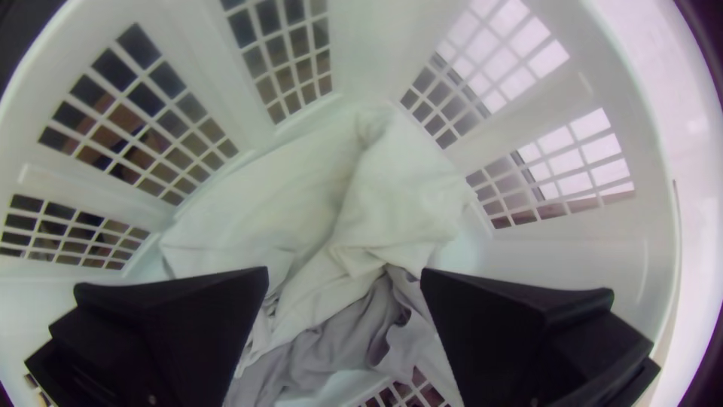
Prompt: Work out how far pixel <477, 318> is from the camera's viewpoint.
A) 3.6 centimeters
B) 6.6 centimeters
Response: B

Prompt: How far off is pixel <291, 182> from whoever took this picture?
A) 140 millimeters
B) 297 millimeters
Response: B

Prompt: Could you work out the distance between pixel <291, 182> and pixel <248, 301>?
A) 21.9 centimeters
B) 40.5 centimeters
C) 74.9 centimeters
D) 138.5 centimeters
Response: A

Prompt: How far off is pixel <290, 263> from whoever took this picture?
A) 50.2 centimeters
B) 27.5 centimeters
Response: B

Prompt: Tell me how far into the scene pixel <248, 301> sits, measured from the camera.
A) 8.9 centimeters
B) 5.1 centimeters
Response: A

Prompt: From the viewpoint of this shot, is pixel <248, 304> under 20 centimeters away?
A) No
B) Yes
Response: B

